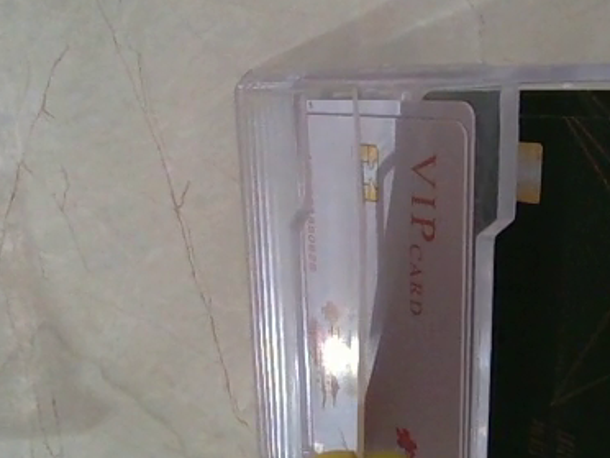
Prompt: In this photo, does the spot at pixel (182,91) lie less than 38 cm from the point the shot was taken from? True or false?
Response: True.

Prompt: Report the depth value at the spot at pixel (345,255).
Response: 12.6 cm.

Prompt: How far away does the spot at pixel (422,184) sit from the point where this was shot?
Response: 10.9 cm.

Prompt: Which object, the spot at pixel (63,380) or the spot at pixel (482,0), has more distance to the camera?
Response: The spot at pixel (63,380).

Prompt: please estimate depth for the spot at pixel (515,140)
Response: 10.4 cm.

